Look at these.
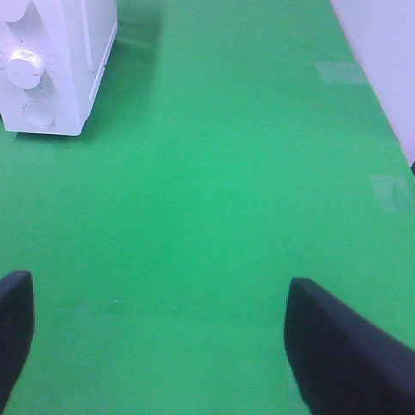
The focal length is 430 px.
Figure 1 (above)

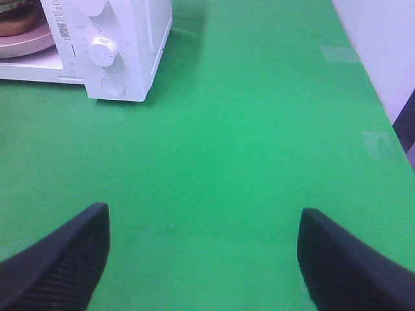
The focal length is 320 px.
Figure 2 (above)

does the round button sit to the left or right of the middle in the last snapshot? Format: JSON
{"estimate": "left"}
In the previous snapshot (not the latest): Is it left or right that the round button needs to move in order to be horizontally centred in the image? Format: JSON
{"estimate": "right"}
